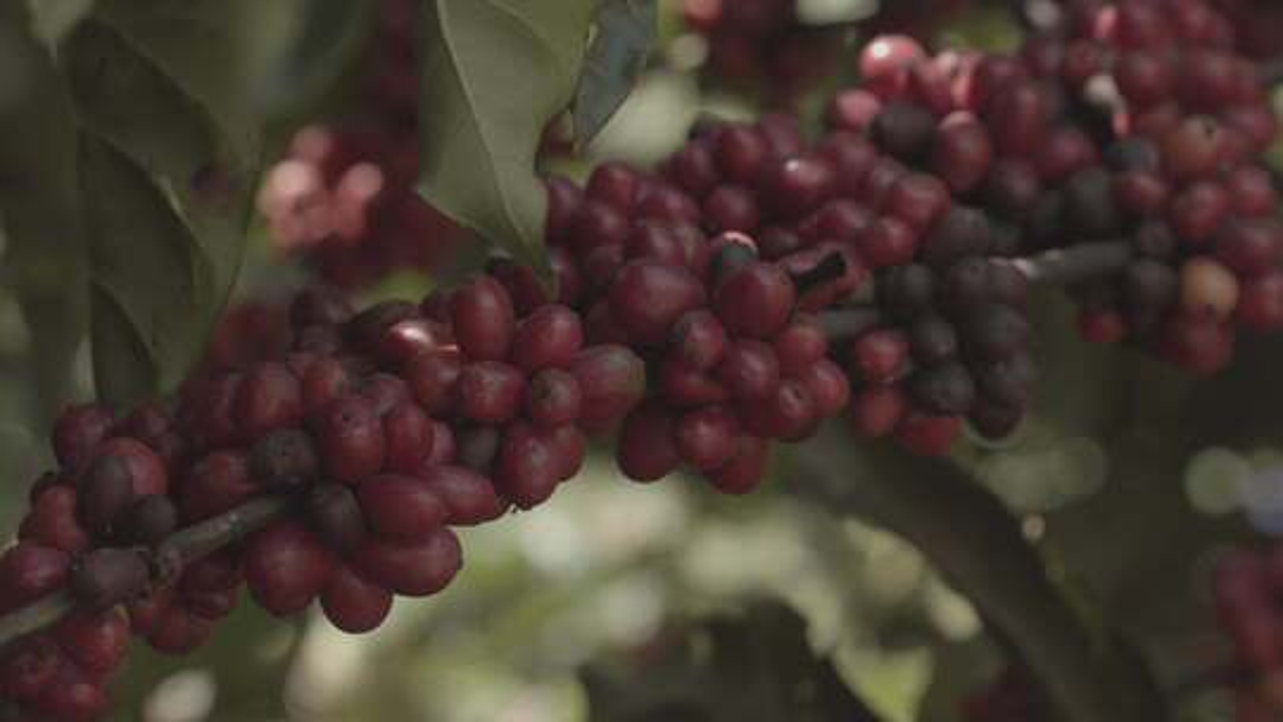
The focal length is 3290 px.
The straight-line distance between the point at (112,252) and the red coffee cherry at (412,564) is 79mm.
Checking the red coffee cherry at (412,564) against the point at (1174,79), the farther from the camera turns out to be the point at (1174,79).
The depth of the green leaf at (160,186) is 481mm.
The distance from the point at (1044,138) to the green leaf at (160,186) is 146mm.
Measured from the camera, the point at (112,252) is 487mm away.
